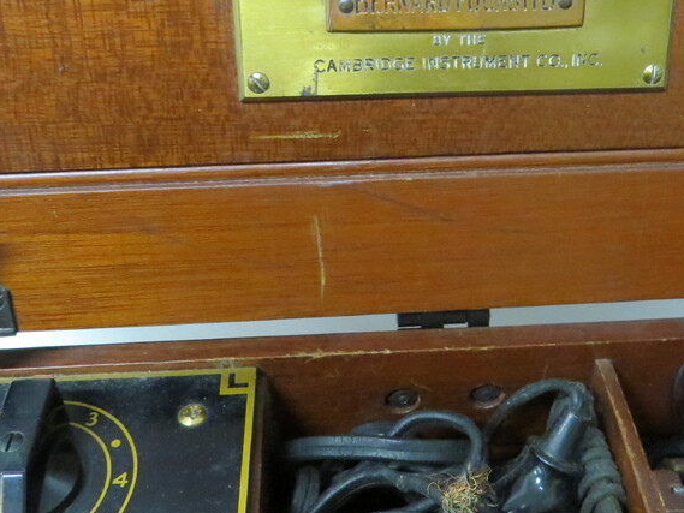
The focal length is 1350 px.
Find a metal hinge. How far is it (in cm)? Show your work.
Position in the image: (444, 320)
Endpoints: (396, 322), (488, 317)
Span in the image = √((488 − 396)² + (322 − 317)²) = 92 px
Actual span ≈ 2.4 cm
Distance = focal length × actual span / span in the image = 1350 × 2.4 / 92 = 35.2 cm
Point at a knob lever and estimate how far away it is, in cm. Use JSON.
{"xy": [13, 470], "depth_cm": 28.7}
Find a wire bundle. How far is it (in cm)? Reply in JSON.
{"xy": [445, 508], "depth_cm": 30.8}
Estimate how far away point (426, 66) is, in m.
0.309
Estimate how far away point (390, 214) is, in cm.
32.7
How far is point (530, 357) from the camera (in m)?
0.342
